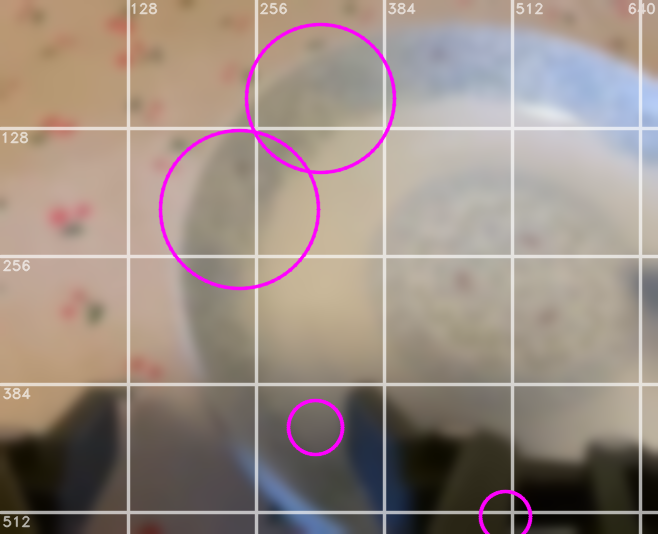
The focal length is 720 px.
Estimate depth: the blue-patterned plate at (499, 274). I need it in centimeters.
20.0 cm.
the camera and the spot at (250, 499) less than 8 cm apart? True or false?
False.
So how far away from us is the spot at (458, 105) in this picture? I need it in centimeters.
23.3 cm.
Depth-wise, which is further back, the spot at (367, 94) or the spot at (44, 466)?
The spot at (367, 94).
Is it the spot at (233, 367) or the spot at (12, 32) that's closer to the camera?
The spot at (233, 367).
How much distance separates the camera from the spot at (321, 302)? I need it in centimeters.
19.4 cm.
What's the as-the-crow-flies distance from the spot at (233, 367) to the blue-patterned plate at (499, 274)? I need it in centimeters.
8.1 cm.
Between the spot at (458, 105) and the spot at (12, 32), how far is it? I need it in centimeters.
19.0 cm.
